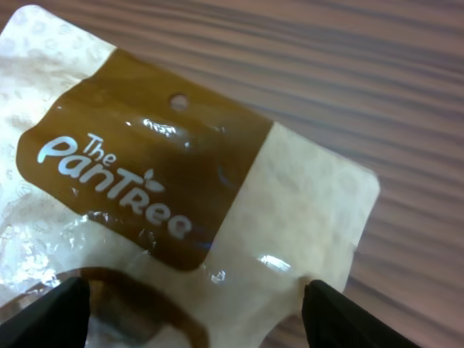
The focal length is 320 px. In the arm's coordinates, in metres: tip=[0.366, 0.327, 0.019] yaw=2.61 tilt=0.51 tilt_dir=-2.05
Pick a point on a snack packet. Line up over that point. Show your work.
Snack packet: at (110, 177)
Spot straight below the gripper: (201, 276)
Gap right in the picture ≈ -0.030 m
Gap up in the picture ≈ 0.036 m
Picture right, in the arm's axes = (cos(yaw), sin(yaw)) = (cos(2.61), sin(2.61)) = (-0.862, 0.507)
Picture up, in the arm's axes = (-sin(yaw), cos(yaw)) = (-0.507, -0.862)
Move = gap right * picture right + gap up * picture up = -0.030 * (-0.862, 0.507) + 0.036 * (-0.507, -0.862) = (0.008, -0.046) m
Target = tip + move = (0.366, 0.327) + (0.008, -0.046) = (0.374, 0.281) m
Distance to move = sqrt(0.008^2 + (-0.046)^2) = 0.047 m
Lined up before the move (within 0.02 m)? 0.047 >= 0.02, so no
